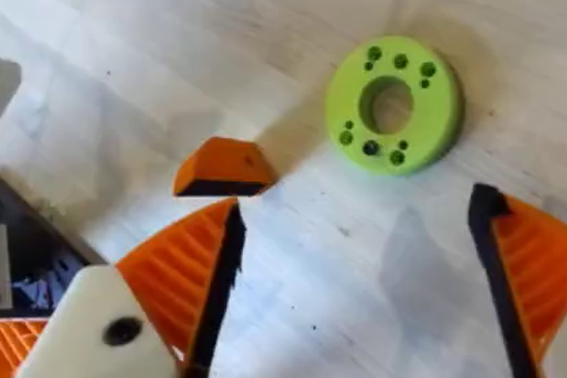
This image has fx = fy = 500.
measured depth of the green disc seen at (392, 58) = 12.8 in
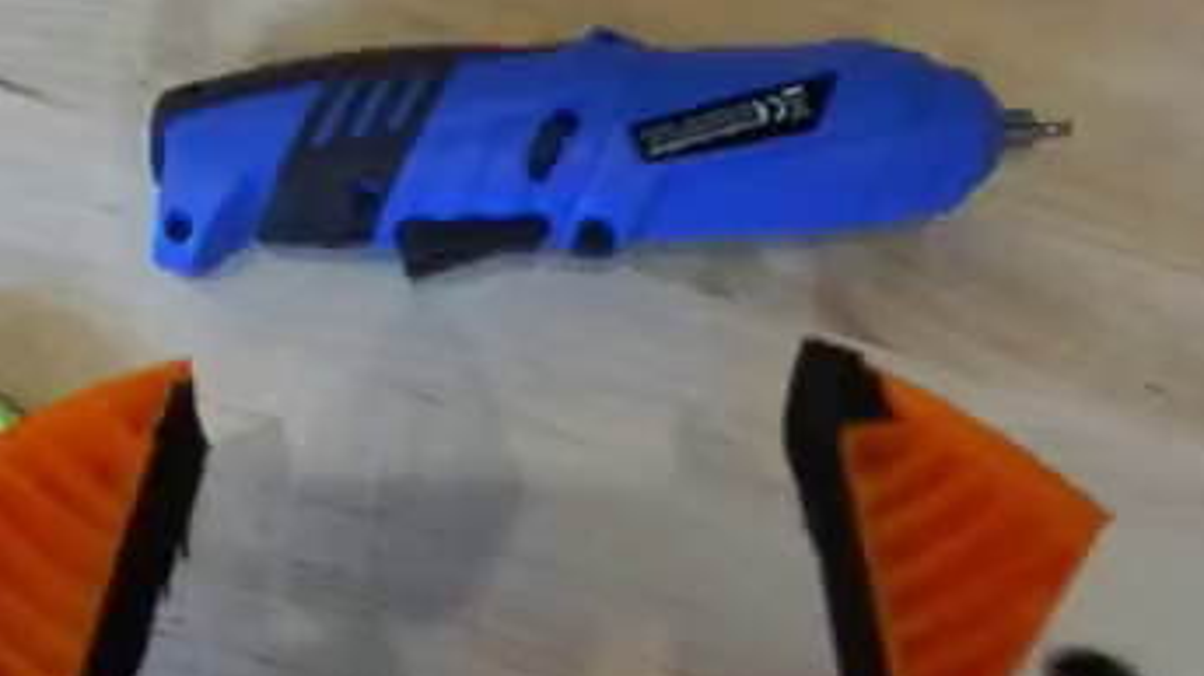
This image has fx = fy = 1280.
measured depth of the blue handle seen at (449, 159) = 11.6 in
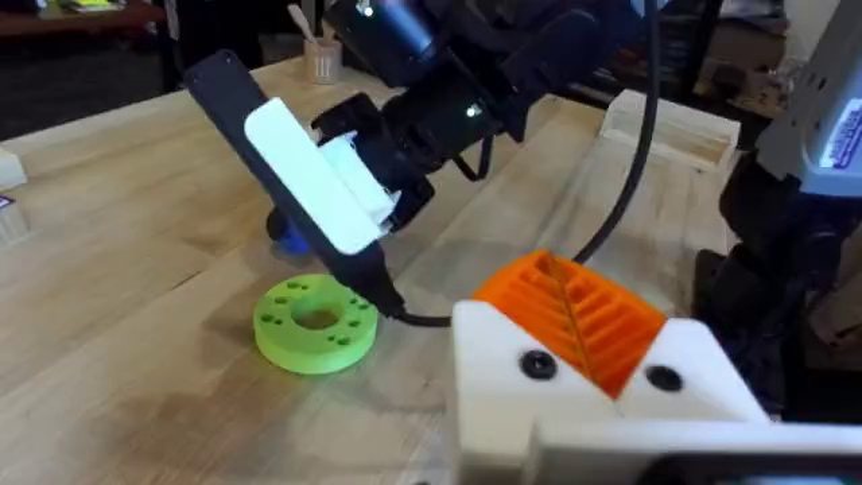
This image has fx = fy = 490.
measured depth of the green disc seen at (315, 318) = 15.0 in
